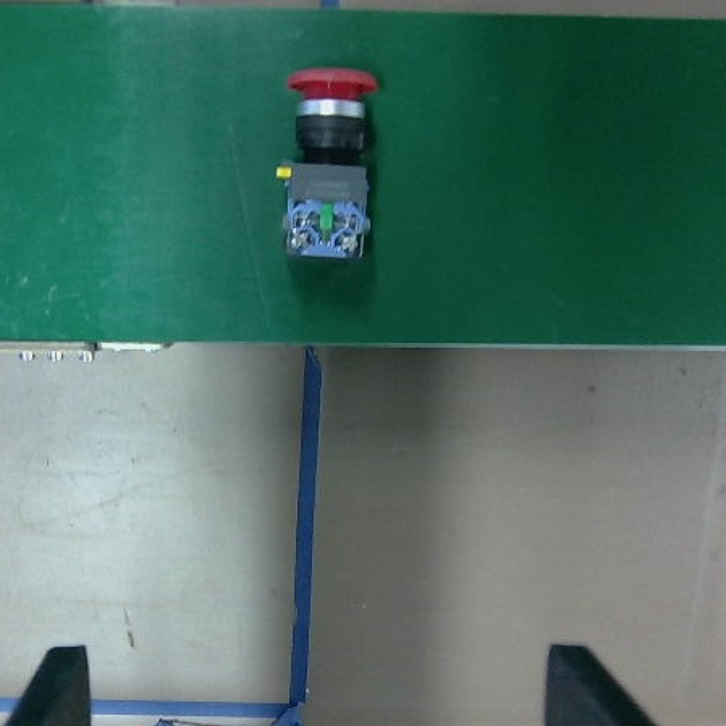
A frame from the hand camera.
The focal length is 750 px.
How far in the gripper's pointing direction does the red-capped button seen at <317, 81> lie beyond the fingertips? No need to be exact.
19 centimetres
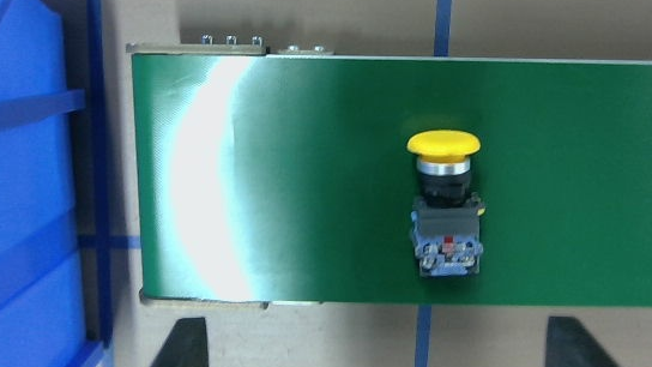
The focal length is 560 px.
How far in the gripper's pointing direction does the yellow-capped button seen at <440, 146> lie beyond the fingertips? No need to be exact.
16 centimetres
